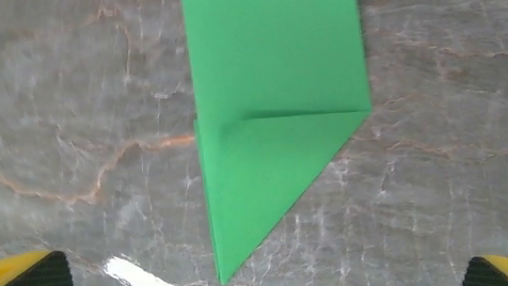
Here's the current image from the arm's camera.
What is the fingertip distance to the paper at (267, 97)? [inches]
~6 in
